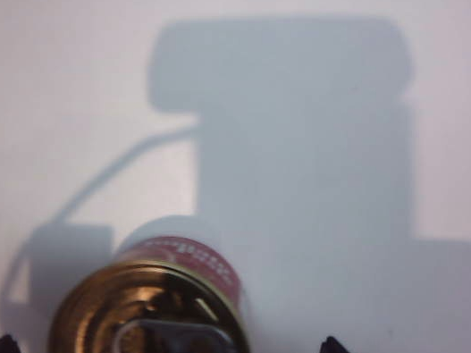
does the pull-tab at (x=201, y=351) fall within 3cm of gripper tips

Yep

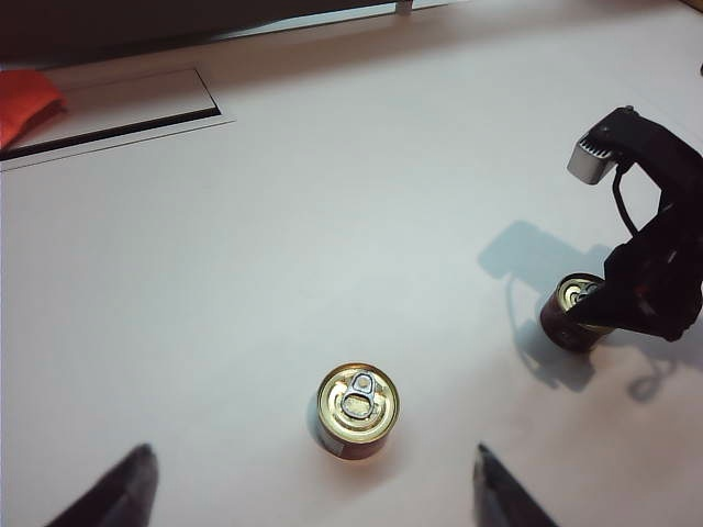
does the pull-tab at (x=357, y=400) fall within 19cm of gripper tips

Nope

